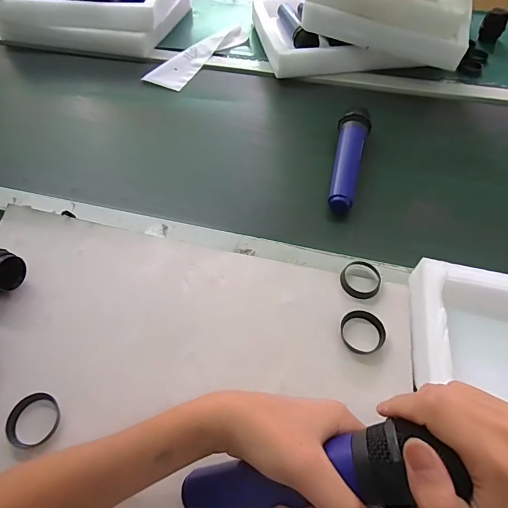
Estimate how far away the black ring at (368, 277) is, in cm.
42.1
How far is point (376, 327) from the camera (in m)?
0.377
